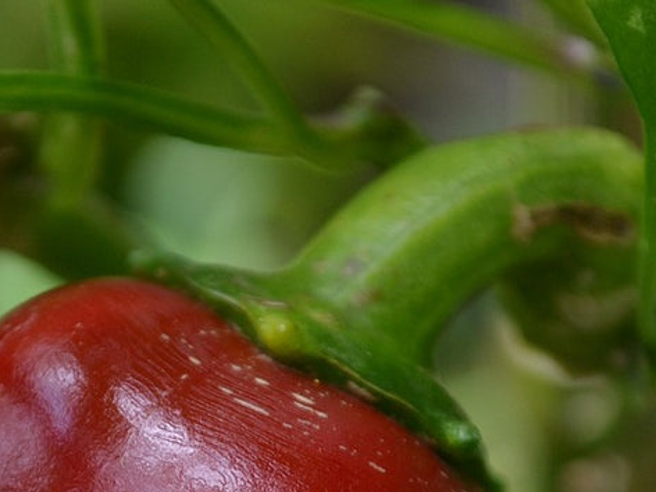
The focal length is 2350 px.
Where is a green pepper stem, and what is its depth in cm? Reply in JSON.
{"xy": [444, 267], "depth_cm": 11.3}
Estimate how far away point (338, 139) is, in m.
0.122
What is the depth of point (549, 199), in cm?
11.5
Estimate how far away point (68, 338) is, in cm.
10.8
